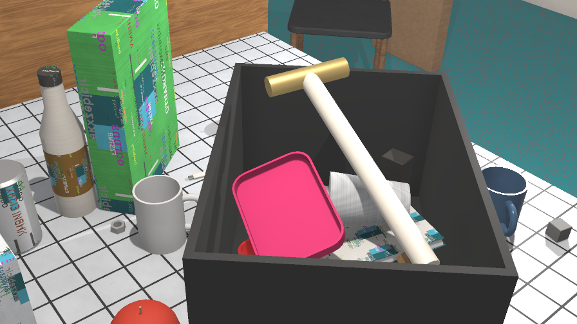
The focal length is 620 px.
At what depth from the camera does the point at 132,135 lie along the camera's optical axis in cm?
88.7

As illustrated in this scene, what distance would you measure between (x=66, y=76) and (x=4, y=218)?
493 mm

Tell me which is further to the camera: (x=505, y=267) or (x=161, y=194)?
(x=161, y=194)

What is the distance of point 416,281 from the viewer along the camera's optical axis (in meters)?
0.560

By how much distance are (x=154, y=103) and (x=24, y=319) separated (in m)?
0.395

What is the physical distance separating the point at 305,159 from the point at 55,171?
383 millimetres

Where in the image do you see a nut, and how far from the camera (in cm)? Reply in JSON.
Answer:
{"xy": [118, 226], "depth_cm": 92.1}

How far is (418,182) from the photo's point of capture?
978mm

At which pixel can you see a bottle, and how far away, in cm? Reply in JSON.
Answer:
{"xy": [65, 148], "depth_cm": 86.5}

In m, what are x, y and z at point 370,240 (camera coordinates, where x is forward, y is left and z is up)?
(0.734, -0.097, -0.093)

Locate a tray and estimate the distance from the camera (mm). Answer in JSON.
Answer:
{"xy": [288, 209], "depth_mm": 703}

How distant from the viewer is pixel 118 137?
0.865 meters

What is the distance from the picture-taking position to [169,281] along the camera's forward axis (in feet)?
2.732

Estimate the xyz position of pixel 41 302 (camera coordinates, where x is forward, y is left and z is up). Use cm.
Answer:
(79.7, 31.7, -18.1)

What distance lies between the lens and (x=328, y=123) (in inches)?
29.72

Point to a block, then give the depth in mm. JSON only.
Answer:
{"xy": [558, 230], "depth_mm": 906}

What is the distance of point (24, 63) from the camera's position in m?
1.180

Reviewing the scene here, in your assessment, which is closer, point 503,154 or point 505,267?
point 505,267

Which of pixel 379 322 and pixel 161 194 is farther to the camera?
pixel 161 194

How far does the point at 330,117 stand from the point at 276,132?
0.650 ft

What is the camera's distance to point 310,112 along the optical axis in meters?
0.915
